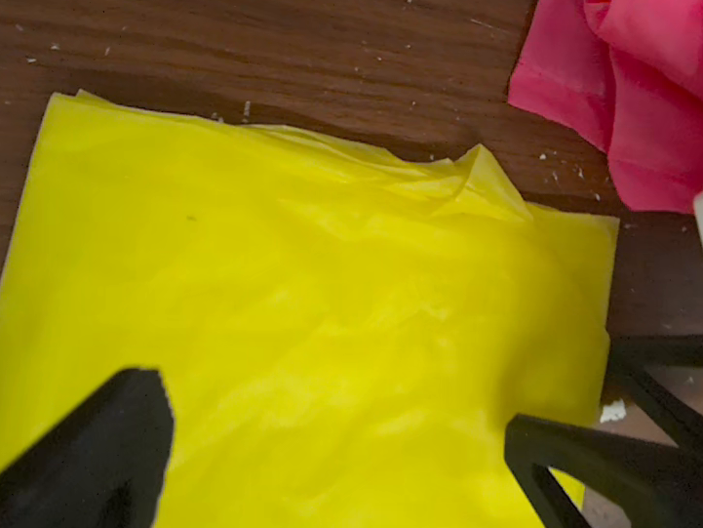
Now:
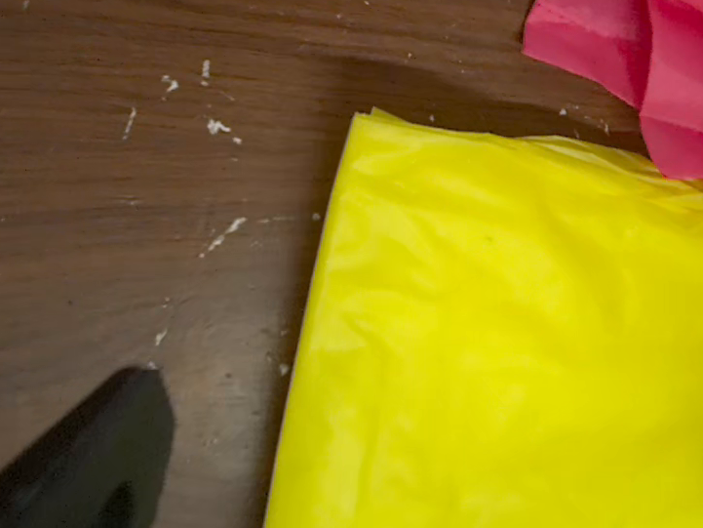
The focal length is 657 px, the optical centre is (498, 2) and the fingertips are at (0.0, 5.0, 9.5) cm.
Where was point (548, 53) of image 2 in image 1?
[530, 103]
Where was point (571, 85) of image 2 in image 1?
[549, 132]
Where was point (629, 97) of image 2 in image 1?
[599, 142]
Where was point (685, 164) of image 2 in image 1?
[645, 198]
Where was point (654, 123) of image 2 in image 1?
[620, 164]
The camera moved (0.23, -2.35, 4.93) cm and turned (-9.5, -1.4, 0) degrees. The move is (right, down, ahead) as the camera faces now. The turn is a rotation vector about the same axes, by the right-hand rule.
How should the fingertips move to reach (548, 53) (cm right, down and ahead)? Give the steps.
Match in image 1: (530, 103)
Lens distortion: small
With the camera's turn undone = (530, 103) rotated by (9.5, 1.4, 0) degrees = (546, -7)
Parallax in y = -7 - 53 = -60 px
Pixels from centre = -7 - 2 = -9 px
Depth = (focal length × move down - pixels from centre × move ahead) / parallax = (657 × (-2.35) - (-9) × 4.93) / (-60) = (-1543.95 - (-44.37)) / (-60) = -1499.58 / (-60) = 25.0 cm
Right of the camera = (x - centre x) × depth / focal length = (548 - 498) × 25.0 / 657 = 1.9 cm
Down from the camera = (y - centre y) × depth / focal length = (53 - 2) × 25.0 / 657 = 1.9 cm
Offset = (right, down, depth) - fingertips = (1.9, 1.9, 25.0) - (0.0, 5.0, 9.5) = (1.9, -3.1, 15.5) cm
If I closed now, would that point be between the fingertips? no
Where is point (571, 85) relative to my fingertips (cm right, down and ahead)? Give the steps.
Match in image 1: (549, 132)
Lens distortion: small
With the camera's turn undone = (549, 132) rotated by (9.5, 1.4, 0) degrees = (564, 22)
Parallax in y = 22 - 85 = -63 px
Pixels from centre = 22 - 2 = 20 px
Depth = (focal length × move down - pixels from centre × move ahead) / parallax = (657 × (-2.35) - 20 × 4.93) / (-63) = (-1543.95 - 98.6) / (-63) = -1642.55 / (-63) = 26.1 cm
Right of the camera ≈ 2.9 cm
Down from the camera ≈ 3.0 cm
Offset = (right, down, depth) - fingertips = (2.9, 3.0, 26.1) - (0.0, 5.0, 9.5) = (2.9, -2.0, 16.6) cm
If I closed now, would that point be between the fingertips? no
